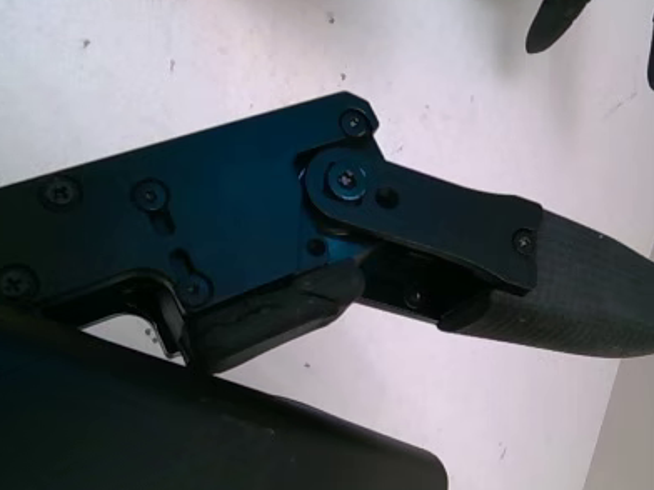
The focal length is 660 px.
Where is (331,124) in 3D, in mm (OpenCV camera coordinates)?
(1, -17, 94)

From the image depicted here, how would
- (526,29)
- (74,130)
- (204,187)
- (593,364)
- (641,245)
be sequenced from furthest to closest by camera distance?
(641,245), (593,364), (526,29), (74,130), (204,187)

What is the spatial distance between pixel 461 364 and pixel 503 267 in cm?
34.4

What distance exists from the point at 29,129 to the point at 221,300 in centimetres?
15.8

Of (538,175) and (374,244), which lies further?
(538,175)

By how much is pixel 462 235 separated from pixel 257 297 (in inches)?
1.17

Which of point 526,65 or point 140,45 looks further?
point 526,65

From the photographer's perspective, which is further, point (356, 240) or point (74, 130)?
point (74, 130)

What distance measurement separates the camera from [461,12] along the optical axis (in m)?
0.40

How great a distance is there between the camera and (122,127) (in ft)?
0.77

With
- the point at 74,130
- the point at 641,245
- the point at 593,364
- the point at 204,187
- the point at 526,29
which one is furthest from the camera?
the point at 641,245

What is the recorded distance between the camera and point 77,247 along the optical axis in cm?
7.9

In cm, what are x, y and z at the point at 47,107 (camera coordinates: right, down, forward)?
(-8.6, -4.2, 21.7)

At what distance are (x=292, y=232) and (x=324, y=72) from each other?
0.770ft

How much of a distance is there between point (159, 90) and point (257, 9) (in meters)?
0.06

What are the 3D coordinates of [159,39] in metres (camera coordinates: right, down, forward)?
(-0.059, -0.072, 0.245)

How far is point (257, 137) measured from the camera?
3.55 inches

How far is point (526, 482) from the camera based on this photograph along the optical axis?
0.51 metres

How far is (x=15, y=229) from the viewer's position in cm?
7.7

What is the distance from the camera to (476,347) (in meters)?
0.43

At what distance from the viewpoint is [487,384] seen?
17.72 inches

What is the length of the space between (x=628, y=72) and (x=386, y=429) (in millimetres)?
467

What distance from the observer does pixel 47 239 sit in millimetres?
78
